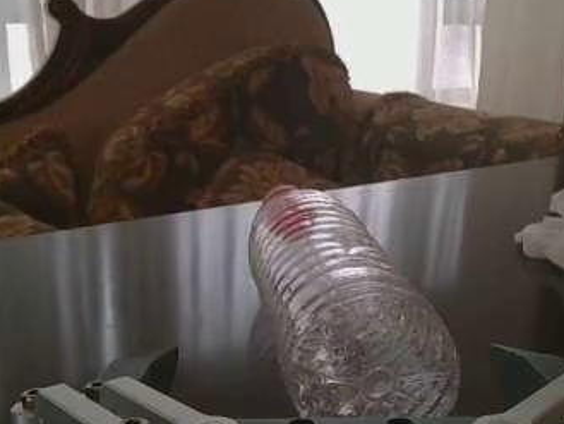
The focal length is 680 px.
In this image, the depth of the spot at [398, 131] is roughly 163.9 centimeters.
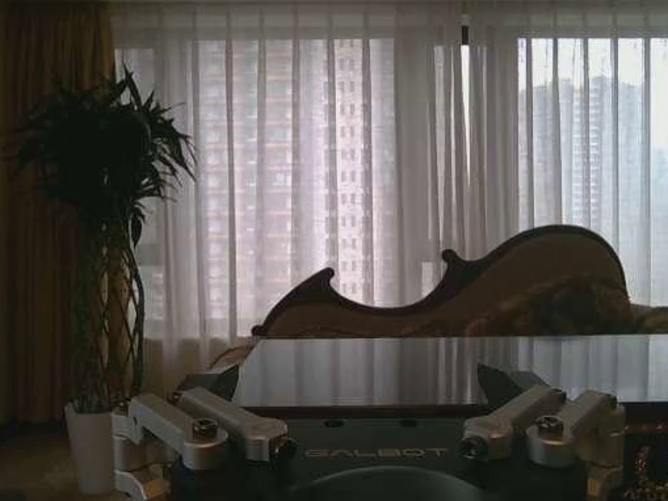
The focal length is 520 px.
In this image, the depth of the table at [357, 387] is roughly 70.2 centimeters.
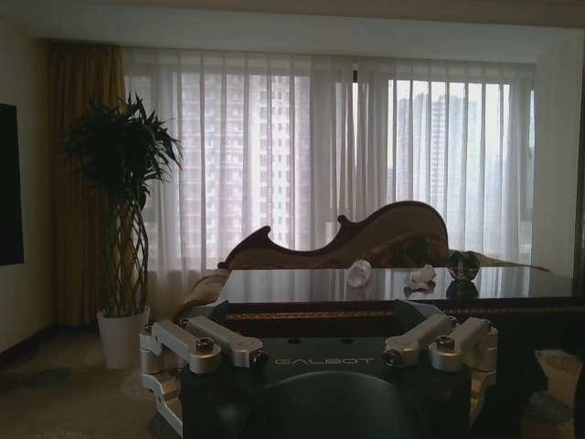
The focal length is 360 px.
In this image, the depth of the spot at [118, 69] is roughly 281.8 centimeters.
